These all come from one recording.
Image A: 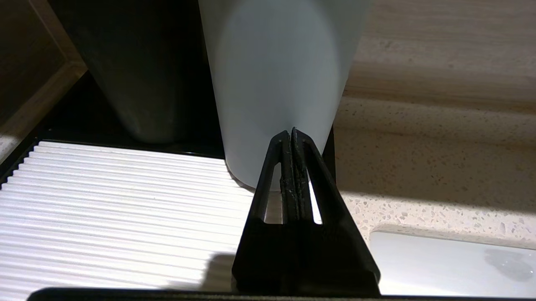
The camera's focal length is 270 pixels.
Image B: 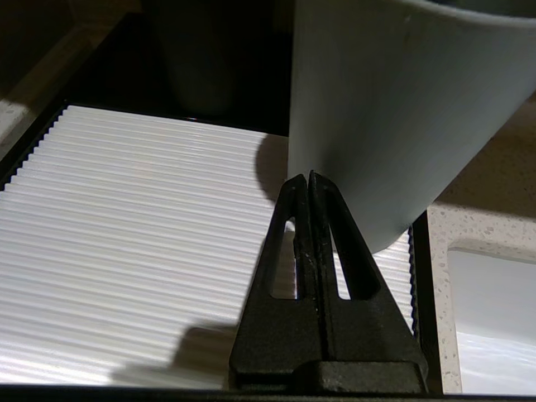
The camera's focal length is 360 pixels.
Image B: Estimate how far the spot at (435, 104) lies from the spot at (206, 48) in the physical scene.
roughly 5.0 inches
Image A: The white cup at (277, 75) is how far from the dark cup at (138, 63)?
approx 3.0 inches
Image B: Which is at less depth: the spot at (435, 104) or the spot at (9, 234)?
The spot at (435, 104), by the look of it.
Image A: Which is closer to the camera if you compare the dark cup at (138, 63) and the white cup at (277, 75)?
It looks like the white cup is nearer.
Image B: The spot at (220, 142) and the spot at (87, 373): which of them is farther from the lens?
I think the spot at (220, 142).
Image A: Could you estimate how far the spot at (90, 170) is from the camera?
Roughly 6.9 inches.
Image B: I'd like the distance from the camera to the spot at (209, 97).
Somewhere near 7.9 inches.
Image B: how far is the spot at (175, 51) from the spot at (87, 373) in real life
5.7 inches or so.
